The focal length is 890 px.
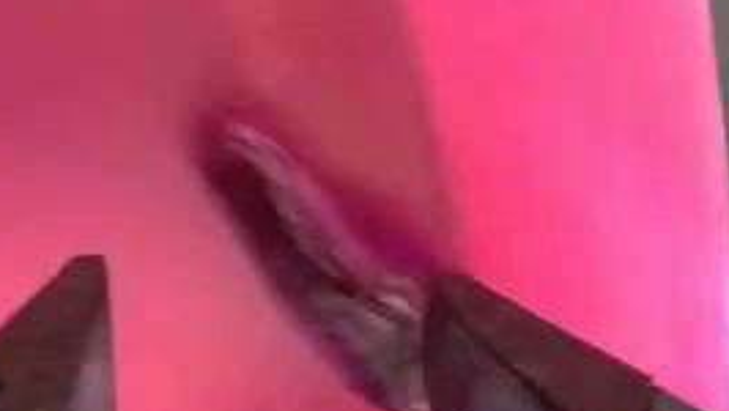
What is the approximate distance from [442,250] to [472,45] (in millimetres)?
35

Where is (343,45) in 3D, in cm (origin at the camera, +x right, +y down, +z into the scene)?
(-0.3, -2.4, 13.4)

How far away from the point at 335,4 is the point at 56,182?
50mm

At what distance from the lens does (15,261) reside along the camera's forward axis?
135mm

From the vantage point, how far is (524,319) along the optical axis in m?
0.090

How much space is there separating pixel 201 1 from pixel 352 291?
0.053 m

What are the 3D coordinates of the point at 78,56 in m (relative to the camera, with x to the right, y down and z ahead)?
(-0.042, -0.022, 0.125)

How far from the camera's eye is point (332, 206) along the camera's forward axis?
14.4cm

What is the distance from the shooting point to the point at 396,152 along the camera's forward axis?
14.2cm

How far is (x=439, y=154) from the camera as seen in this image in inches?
5.68

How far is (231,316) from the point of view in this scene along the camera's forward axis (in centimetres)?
14.7

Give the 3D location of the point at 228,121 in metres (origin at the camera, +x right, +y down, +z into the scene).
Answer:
(-0.021, -0.013, 0.134)

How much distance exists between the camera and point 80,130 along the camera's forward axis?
0.130 m

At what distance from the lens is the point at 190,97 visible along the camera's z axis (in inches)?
5.18

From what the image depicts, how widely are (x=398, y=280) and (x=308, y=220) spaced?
1.9 centimetres

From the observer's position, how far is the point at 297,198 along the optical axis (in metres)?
0.140

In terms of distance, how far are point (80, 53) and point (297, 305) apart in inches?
2.13
